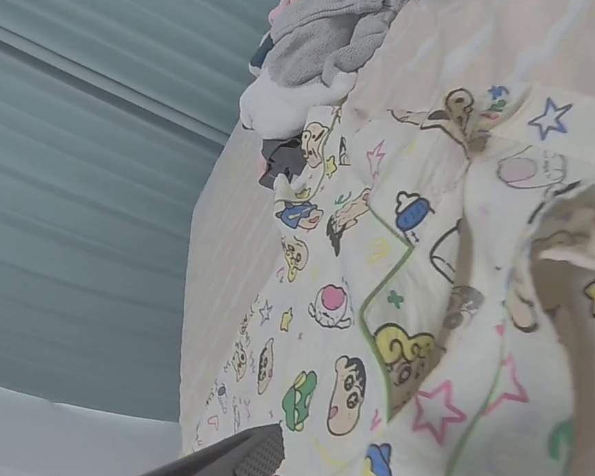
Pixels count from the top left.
Which is at a greater distance from the camera, the spot at pixel 150,147 or the spot at pixel 567,108?
=> The spot at pixel 150,147.
What's the depth to the spot at pixel 232,288?
=> Approx. 56.5 cm.
What is the range offset of the spot at pixel 275,134 behind the spot at pixel 357,353?
=> Approx. 23.3 cm.
How far into the scene is the spot at pixel 462,127, counting from the camera?
=> Approx. 16.7 cm.
Determine the distance from the spot at pixel 150,147 to the spot at pixel 482,210.
=> Approx. 150.5 cm.
In this image, is the spot at pixel 482,210 over 29 cm away from the camera?
=> No.
The spot at pixel 275,134 is how far from the spot at pixel 462,127?
=> Approx. 31.9 cm.
